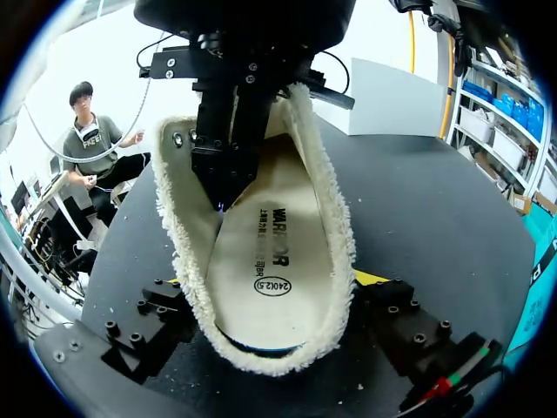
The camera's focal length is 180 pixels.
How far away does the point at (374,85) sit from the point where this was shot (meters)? 0.231 m.
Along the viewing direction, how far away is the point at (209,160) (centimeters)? 10.9 cm.
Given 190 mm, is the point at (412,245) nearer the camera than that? Yes.
